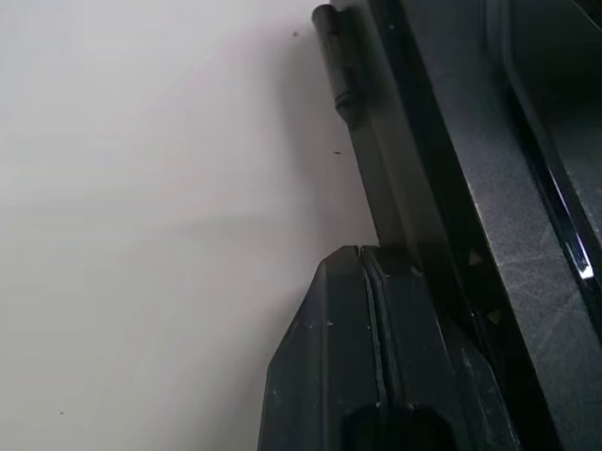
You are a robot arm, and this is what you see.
camera-to-spot at [462, 6] distance ... 84 millimetres
range to the spot at [290, 434] ... 55 millimetres
the spot at [462, 6] distance from the spot at [74, 317] ... 94 millimetres
the spot at [252, 59] range from camera ... 119 millimetres
spatial distance the spot at [234, 310] to the spot at [477, 270] ... 48 millimetres
the spot at [477, 270] depth from viewpoint ... 70 millimetres
camera depth of the spot at [234, 310] ... 95 millimetres
